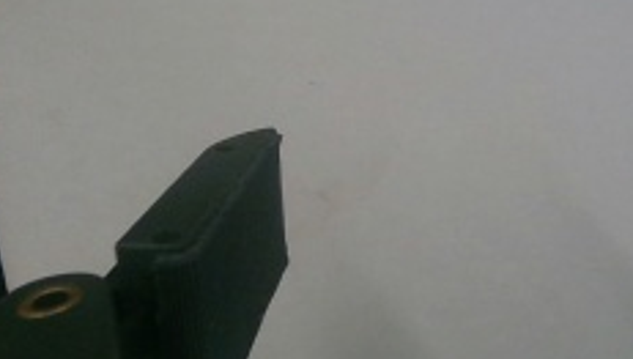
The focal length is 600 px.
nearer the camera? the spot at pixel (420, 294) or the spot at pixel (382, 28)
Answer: the spot at pixel (420, 294)
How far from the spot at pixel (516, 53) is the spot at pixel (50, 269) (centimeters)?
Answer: about 17.0 cm
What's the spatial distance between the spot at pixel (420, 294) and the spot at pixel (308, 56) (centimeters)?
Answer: about 10.6 cm
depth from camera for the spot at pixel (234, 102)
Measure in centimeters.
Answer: about 21.2 cm
